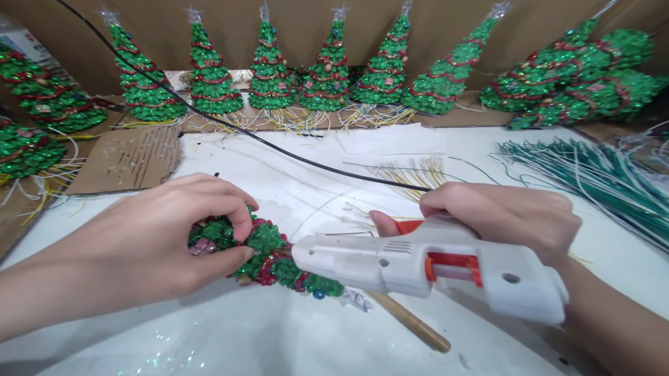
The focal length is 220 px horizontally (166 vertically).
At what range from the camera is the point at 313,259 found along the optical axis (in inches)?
5.20

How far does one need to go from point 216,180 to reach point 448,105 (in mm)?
450

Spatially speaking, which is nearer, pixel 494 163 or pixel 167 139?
pixel 167 139

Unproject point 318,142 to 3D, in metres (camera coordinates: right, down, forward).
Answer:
(-0.029, -0.100, 0.357)

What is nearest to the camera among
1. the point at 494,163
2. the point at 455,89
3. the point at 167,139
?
the point at 167,139

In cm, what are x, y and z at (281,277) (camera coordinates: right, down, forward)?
(-4.4, 9.4, 17.7)

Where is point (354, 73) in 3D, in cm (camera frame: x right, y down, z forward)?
(4.2, -34.0, 48.5)

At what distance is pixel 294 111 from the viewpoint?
1.336 ft

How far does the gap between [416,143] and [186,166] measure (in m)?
0.364

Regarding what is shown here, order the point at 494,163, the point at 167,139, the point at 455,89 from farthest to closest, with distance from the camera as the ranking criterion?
the point at 455,89 > the point at 494,163 > the point at 167,139

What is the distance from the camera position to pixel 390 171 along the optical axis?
0.332 m

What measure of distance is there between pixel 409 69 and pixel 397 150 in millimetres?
262

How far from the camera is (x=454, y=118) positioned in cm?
45.4

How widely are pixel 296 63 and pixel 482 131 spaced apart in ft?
1.243

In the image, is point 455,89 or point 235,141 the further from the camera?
point 455,89

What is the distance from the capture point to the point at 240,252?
14.1 cm

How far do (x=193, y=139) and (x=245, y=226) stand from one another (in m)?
0.279

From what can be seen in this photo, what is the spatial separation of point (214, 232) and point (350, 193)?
18.3 cm

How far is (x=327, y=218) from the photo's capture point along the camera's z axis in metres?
0.264

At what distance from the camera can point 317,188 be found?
293mm

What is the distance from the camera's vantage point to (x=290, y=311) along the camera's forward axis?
0.639ft

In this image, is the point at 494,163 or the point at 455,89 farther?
the point at 455,89

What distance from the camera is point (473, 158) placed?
0.380 m
